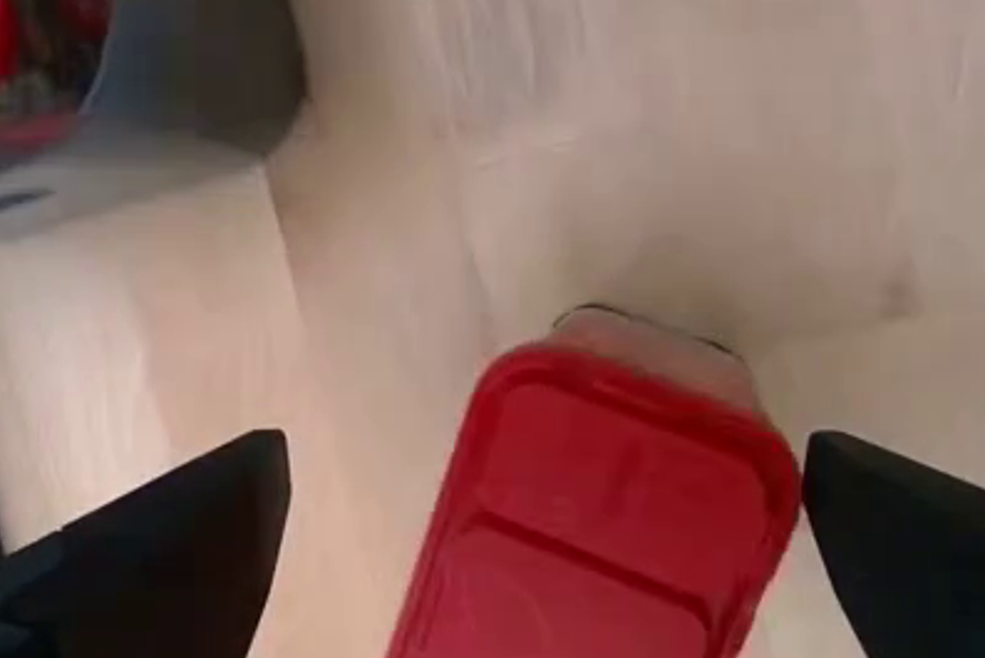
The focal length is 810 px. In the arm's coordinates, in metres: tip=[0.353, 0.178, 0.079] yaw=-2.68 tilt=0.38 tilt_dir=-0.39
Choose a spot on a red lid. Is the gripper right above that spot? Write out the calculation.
Red lid: pixel (614, 520)
Spot straight below the gripper: (555, 469)
Offset right in the image ≈ 0.009 m
Offset up in the image ≈ -0.007 m
Image right, in the arm's axes = (cos(yaw), sin(yaw)) = (cos(-2.68), sin(-2.68)) = (-0.895, -0.445)
Image up, in the arm's axes = (-sin(yaw), cos(yaw)) = (0.445, -0.895)
Move = offset right × image right + offset up × image up = 0.009 × (-0.895, -0.445) + (-0.007) × (0.445, -0.895) = (-0.011, 0.002) m
Goal = tip + move = (0.353, 0.178) + (-0.011, 0.002) = (0.342, 0.180) m
Distance to move = √((-0.011)² + 0.002²) = 0.011 m
Lined up (within 0.02 m)? 0.011 < 0.02, so yes
